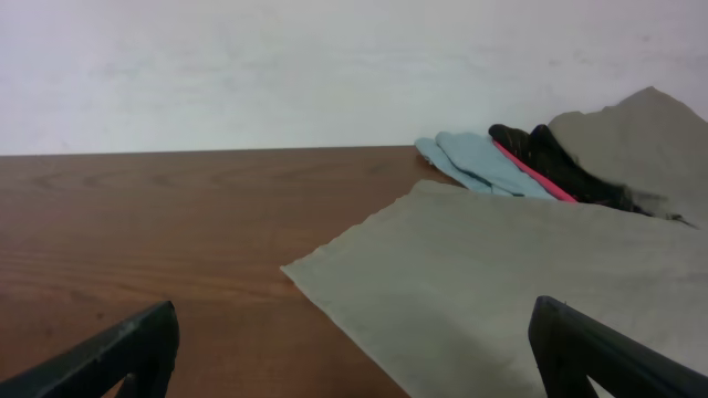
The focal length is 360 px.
> How far must the arm move sideways so the gripper is aligned with the large khaki-beige garment at column 531, row 276? Answer in centimetres. Round it. Digits only. Positive means left.
-16
> Quick check: fingertips to the large khaki-beige garment at column 531, row 276, along the approach axis, how far? Answer in centimetres. Round it. Digits only.
20
